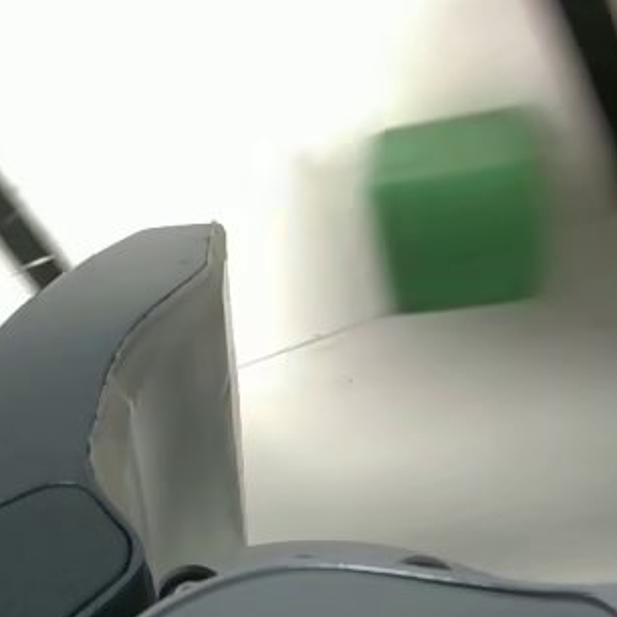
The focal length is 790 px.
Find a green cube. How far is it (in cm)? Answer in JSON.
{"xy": [454, 184], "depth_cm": 19.4}
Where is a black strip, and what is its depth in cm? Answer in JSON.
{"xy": [33, 255], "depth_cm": 28.1}
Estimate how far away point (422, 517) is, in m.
0.308
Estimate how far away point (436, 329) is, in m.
0.260
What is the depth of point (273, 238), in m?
0.256
